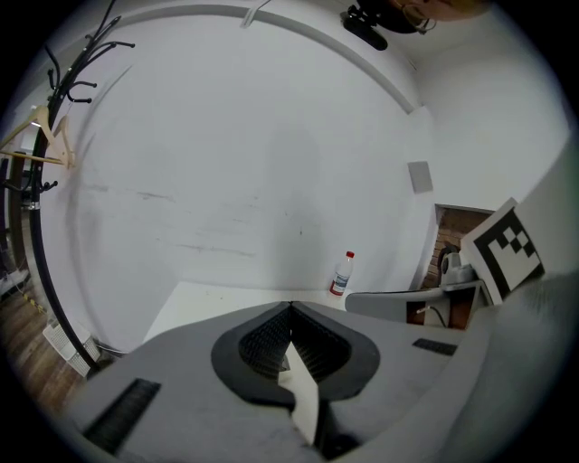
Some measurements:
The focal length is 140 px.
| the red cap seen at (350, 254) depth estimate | 54.1 cm |
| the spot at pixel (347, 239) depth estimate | 64.8 cm |
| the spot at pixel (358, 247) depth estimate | 68.4 cm |
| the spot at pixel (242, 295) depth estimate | 46.1 cm |
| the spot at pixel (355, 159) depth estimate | 59.4 cm |
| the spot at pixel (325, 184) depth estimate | 56.1 cm |
